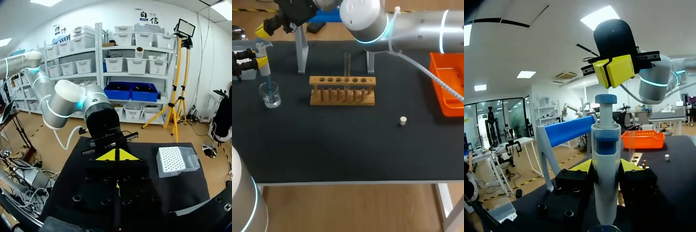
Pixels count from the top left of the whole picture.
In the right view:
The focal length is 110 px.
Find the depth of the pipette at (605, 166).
about 8.6 cm
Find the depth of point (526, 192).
about 127.9 cm
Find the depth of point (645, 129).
about 332.8 cm
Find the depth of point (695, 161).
about 25.9 cm
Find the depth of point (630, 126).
about 263.1 cm
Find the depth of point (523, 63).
about 266.6 cm
